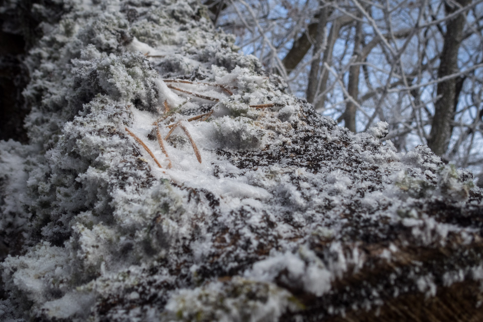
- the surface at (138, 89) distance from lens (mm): 1238
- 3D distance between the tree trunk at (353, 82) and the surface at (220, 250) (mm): 3925
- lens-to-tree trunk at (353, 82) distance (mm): 4235
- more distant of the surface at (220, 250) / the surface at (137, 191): surface at (137, 191)
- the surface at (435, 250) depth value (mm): 680
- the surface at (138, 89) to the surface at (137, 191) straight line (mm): 487
